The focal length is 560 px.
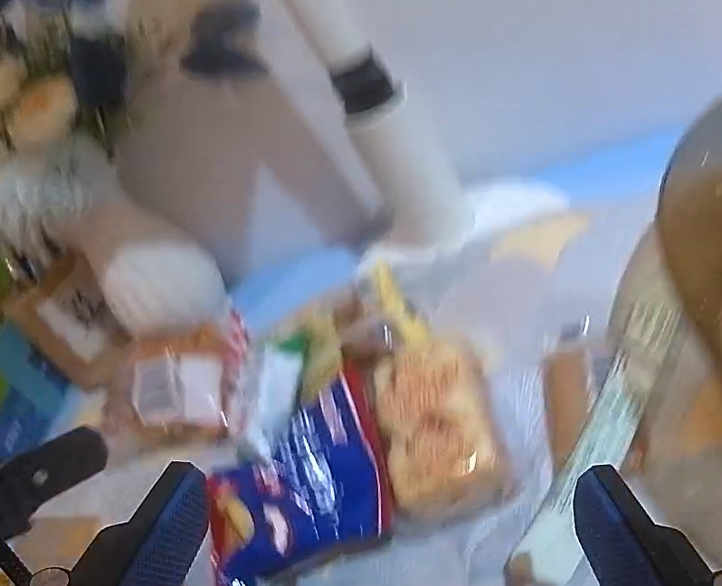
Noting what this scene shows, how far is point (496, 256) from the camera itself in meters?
0.30

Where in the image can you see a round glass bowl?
(689, 225)

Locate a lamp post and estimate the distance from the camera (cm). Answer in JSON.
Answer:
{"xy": [382, 144], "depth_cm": 31.3}

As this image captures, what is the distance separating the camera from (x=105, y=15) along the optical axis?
337mm

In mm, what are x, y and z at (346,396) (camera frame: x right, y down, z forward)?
(-7, 48, 255)

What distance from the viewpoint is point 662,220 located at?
0.18m

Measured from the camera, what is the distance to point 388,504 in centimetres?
20.8

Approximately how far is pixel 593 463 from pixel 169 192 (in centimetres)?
38.3

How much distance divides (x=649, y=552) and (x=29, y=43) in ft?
1.37

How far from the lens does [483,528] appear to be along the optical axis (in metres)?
0.21

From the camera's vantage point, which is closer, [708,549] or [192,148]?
[708,549]

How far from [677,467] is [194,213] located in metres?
0.40

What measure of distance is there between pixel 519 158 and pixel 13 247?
1.532 feet

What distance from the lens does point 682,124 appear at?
0.35 metres

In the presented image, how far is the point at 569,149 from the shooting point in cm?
37.8

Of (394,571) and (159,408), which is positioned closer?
(394,571)

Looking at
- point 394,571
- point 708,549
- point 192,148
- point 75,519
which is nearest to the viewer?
point 708,549

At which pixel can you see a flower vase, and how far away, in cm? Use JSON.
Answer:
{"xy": [47, 189], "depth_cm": 31.7}

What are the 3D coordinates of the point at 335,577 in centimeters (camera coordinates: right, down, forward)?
(-1.3, 12.7, 22.5)

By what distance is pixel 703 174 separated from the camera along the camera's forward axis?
7.93 inches
